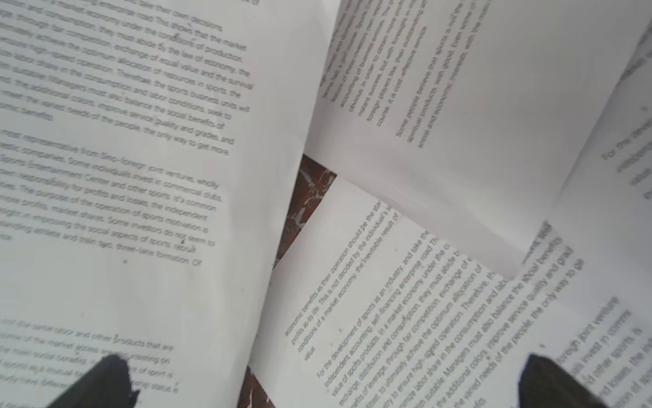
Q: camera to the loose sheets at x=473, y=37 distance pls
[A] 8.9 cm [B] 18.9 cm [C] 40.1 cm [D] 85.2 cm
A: [B] 18.9 cm
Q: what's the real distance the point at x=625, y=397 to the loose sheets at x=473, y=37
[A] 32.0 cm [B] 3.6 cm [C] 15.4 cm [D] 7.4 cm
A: [C] 15.4 cm
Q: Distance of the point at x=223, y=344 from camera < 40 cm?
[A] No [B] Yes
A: [B] Yes
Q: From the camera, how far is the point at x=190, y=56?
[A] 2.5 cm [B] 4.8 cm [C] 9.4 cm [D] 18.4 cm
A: [D] 18.4 cm
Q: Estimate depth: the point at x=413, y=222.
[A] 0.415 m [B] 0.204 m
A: [B] 0.204 m
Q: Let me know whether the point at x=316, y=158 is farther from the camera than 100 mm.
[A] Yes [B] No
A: [A] Yes
